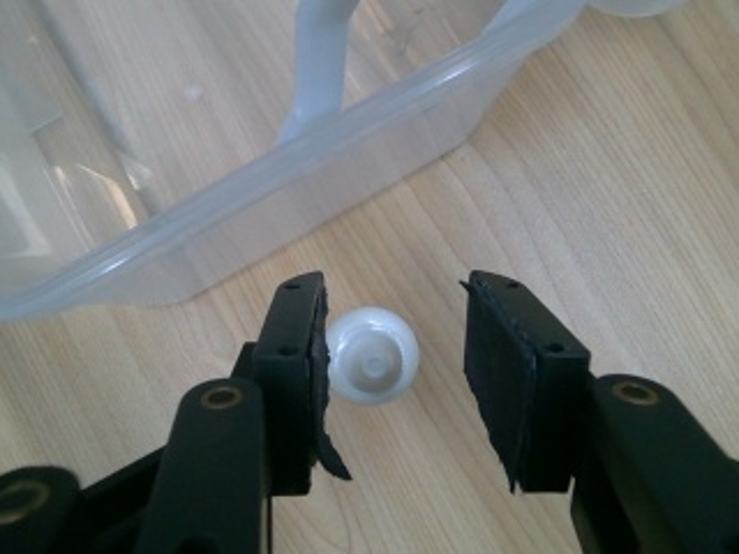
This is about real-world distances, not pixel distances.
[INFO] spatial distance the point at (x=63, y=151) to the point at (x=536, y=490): 21.6 cm.
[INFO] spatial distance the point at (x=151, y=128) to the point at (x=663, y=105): 21.6 cm.
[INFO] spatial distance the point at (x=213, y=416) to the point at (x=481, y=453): 16.2 cm.
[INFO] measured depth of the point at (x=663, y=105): 21.5 cm.
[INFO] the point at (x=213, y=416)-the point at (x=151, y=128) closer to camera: The point at (x=213, y=416).
